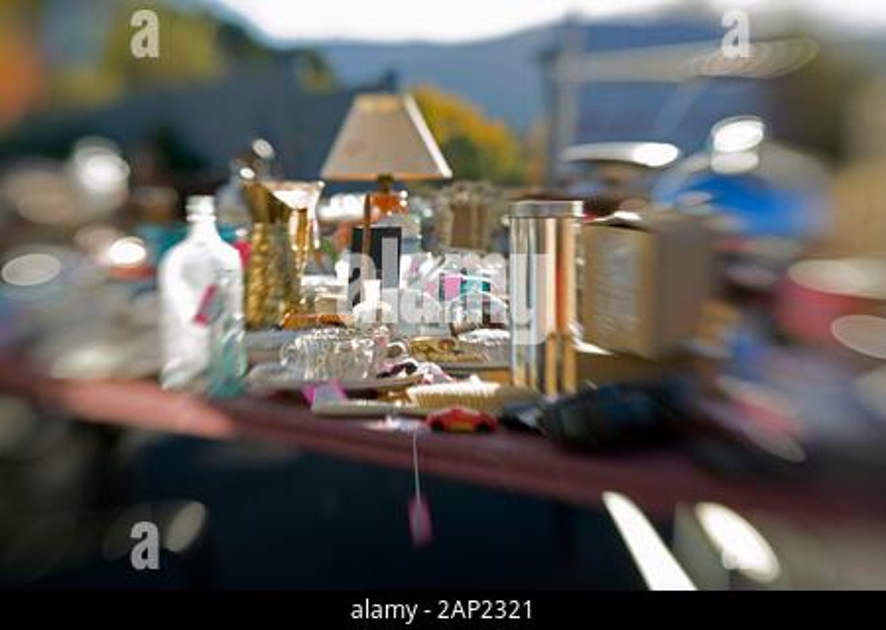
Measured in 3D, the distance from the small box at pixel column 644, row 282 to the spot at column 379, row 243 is 1.9 feet.
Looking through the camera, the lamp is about 8.2 feet away.
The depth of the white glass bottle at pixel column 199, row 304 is 6.6 feet.
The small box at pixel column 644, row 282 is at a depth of 5.7 feet.
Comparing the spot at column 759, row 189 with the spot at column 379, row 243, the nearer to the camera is the spot at column 759, row 189.
